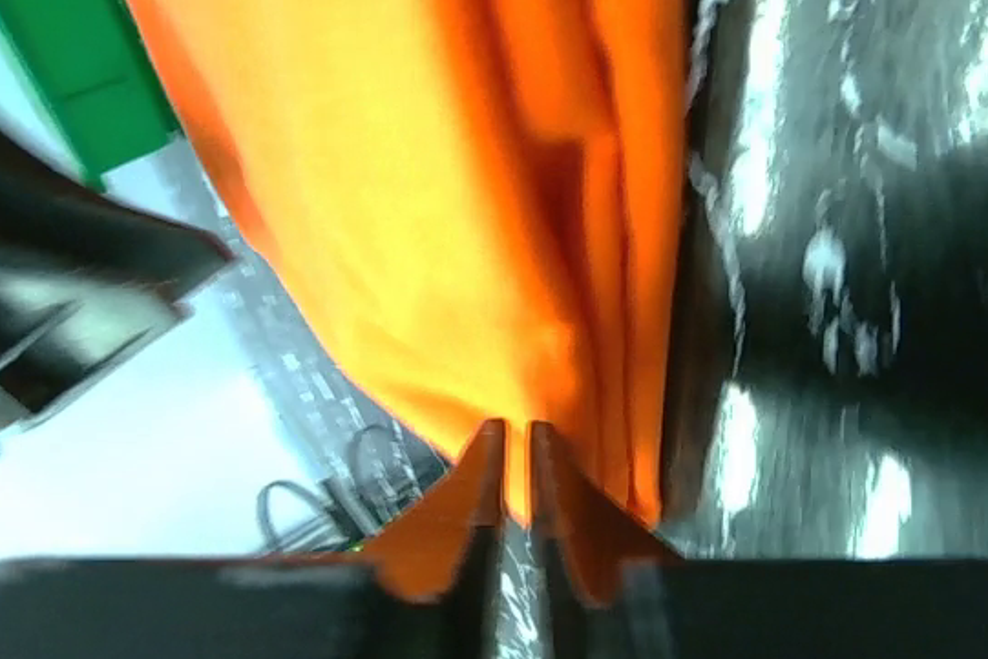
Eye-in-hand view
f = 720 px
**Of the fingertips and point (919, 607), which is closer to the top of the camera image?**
the fingertips

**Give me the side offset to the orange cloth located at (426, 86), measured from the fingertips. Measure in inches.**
0.5 in to the left

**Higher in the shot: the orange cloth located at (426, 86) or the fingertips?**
the orange cloth located at (426, 86)

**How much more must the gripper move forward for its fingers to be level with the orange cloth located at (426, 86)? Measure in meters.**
0.011 m

